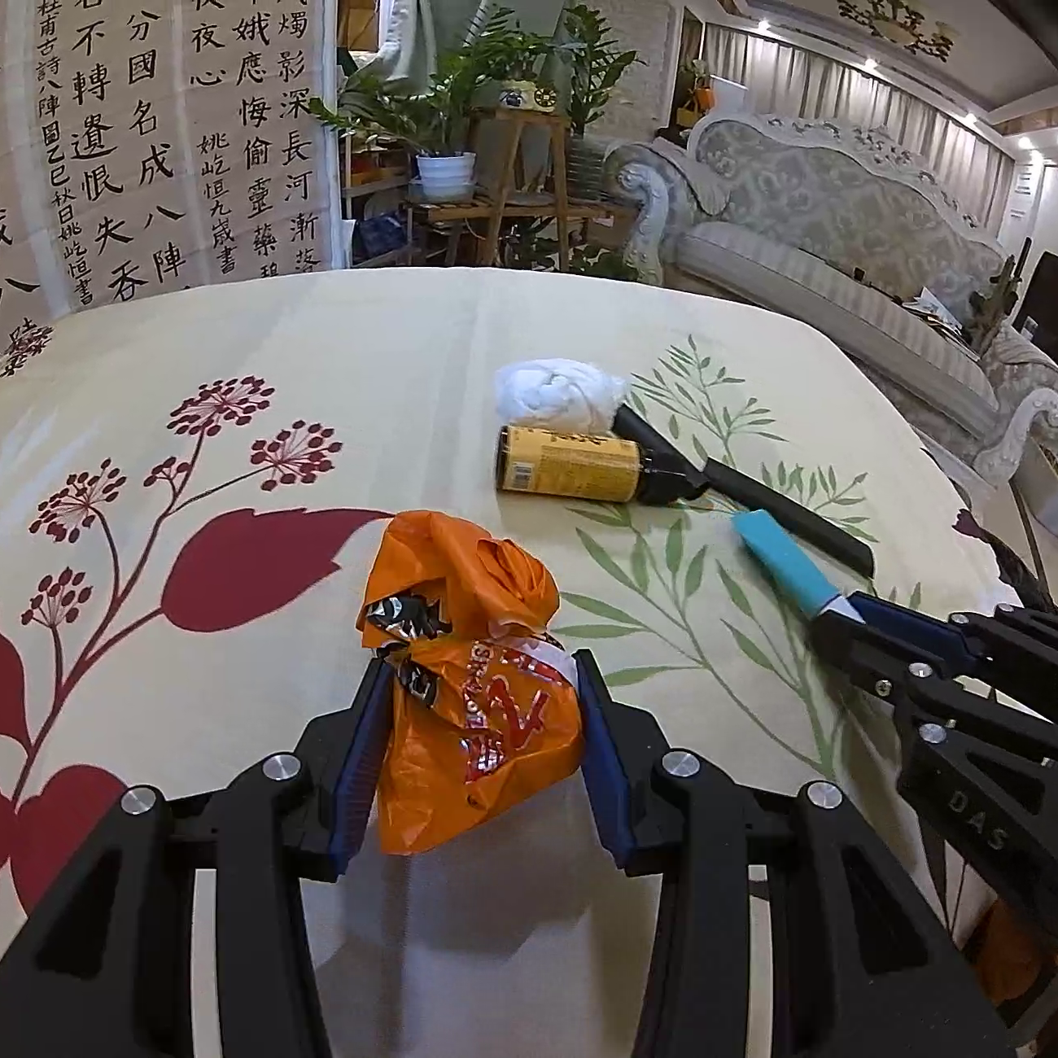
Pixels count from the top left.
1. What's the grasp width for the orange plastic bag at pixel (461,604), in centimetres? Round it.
Approx. 4 centimetres
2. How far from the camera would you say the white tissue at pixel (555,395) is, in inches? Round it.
Approx. 7 inches
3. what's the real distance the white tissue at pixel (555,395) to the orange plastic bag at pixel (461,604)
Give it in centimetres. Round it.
Approx. 10 centimetres
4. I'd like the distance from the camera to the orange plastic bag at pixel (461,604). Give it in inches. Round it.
Approx. 4 inches
